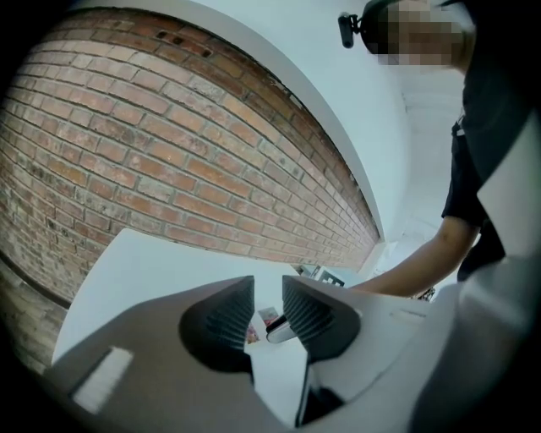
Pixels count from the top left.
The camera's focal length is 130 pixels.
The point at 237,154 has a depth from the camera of 39.4 cm.
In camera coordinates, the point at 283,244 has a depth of 66.4 cm.
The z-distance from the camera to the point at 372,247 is 191.6 cm.
